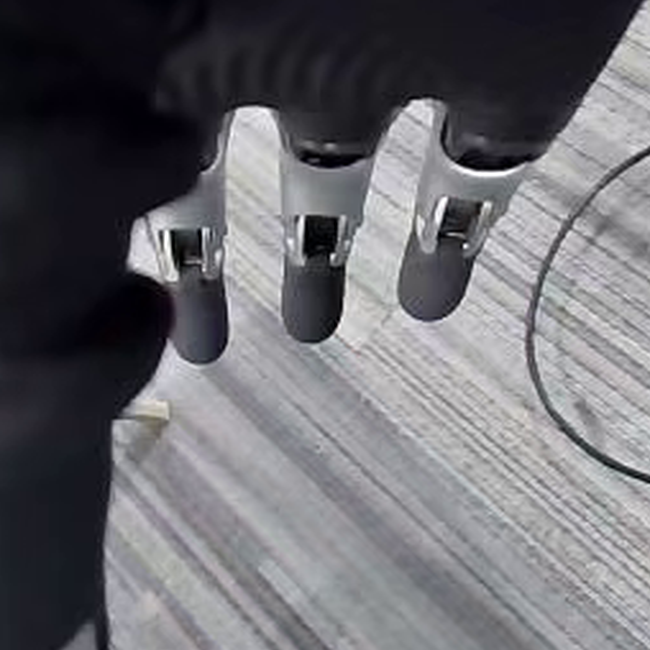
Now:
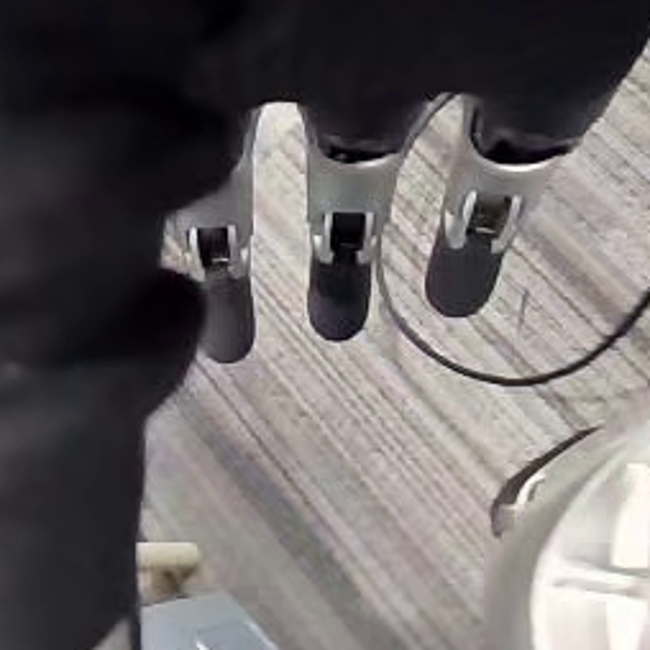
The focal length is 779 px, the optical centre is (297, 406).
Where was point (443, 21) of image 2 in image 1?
on the gripper
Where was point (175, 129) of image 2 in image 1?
on the gripper
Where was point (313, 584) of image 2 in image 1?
out of view
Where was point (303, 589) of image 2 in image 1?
out of view
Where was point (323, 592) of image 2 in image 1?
out of view
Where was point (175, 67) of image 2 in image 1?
on the gripper
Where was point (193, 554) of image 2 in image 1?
out of view
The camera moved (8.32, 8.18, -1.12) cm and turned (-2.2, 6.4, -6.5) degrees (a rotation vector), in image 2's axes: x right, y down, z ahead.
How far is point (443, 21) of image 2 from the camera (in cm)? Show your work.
Match in image 1: it moves with the camera, so can't triangulate
Depth by eye ≈ 7.2 cm
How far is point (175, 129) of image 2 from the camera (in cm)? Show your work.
Match in image 1: it moves with the camera, so can't triangulate
Depth by eye ≈ 5.9 cm
